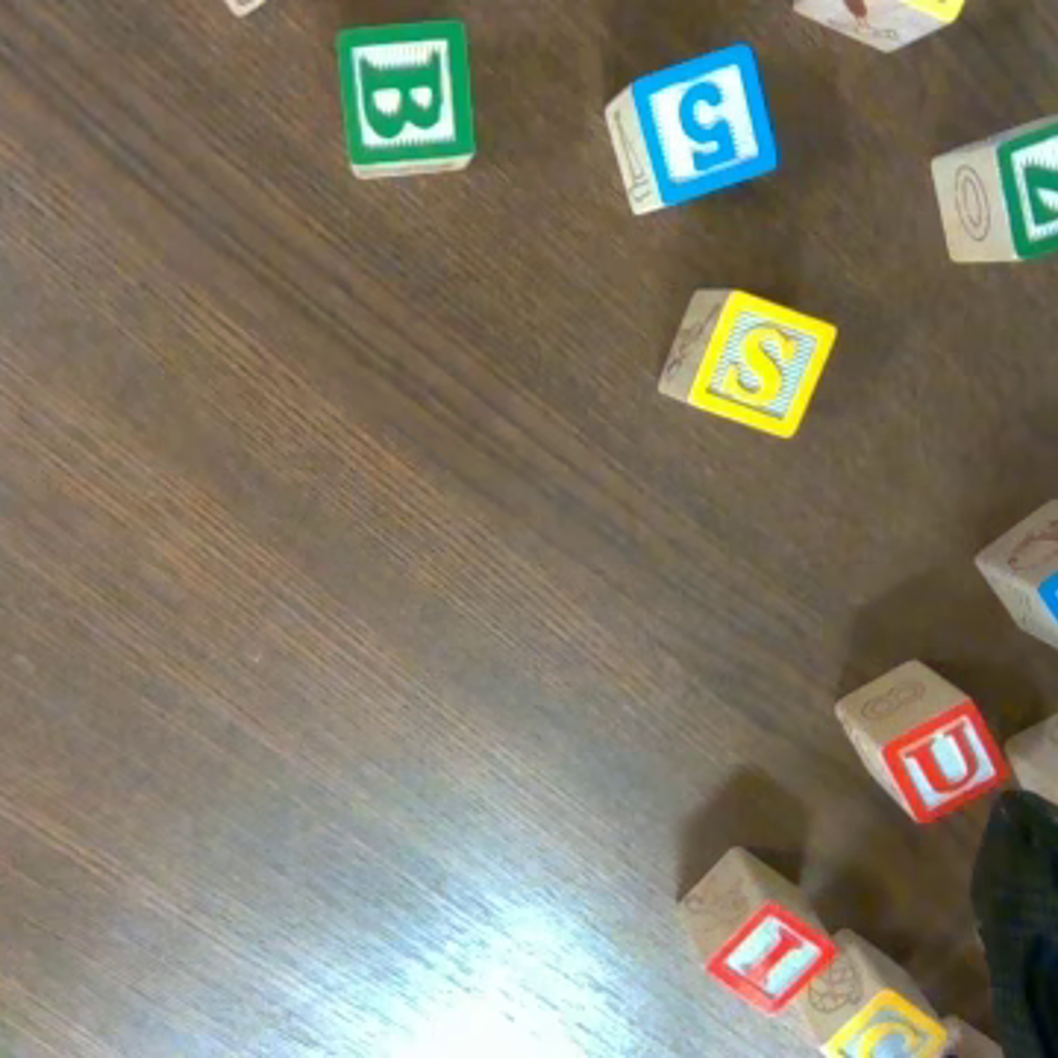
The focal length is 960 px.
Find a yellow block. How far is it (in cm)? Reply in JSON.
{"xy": [771, 348], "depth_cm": 24.0}
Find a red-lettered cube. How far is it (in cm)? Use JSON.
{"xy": [912, 724], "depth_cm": 27.1}
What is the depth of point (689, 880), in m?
0.31
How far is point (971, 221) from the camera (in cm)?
25.1
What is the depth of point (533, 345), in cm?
26.7
